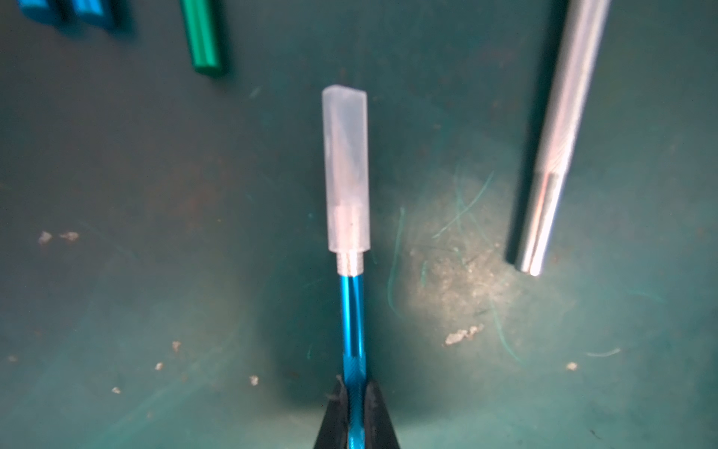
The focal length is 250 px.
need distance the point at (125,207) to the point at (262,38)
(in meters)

approx. 0.066 meters

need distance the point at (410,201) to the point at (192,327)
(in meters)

approx. 0.088 meters

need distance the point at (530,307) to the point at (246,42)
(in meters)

approx. 0.116 meters

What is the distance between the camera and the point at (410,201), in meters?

approx. 0.078 meters

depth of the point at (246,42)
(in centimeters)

approx. 6.9 centimeters

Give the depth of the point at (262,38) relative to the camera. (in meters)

approx. 0.069 meters

